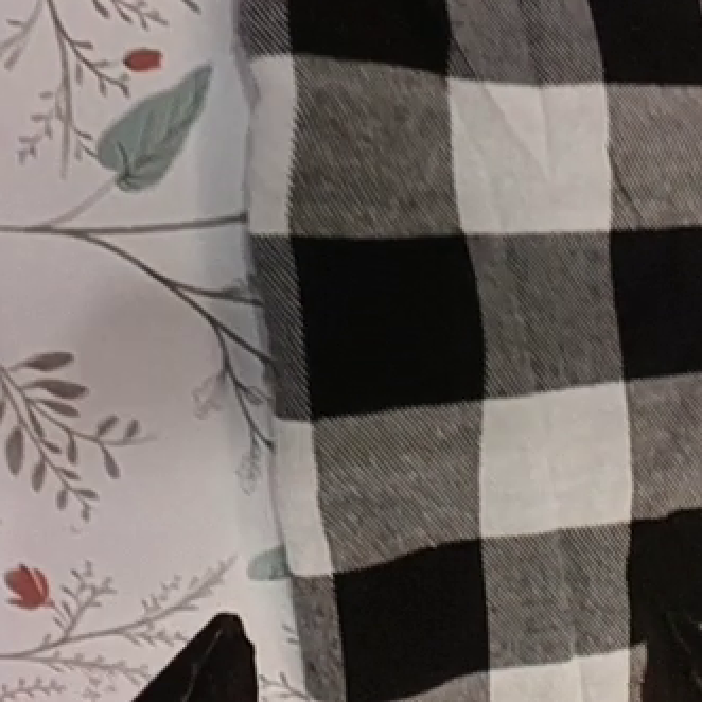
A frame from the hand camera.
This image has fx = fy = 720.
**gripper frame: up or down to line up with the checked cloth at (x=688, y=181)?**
In the gripper's frame, pointing straight at the checked cloth at (x=688, y=181) requires the gripper to move up.

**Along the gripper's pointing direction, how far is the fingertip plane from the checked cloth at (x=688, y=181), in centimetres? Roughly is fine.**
The forward offset of the checked cloth at (x=688, y=181) from the gripper's fingertips along the approach axis is 12cm.

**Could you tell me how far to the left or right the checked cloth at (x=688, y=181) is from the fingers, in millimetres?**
The TCP must translate sideways to align with the checked cloth at (x=688, y=181), by 63mm right.

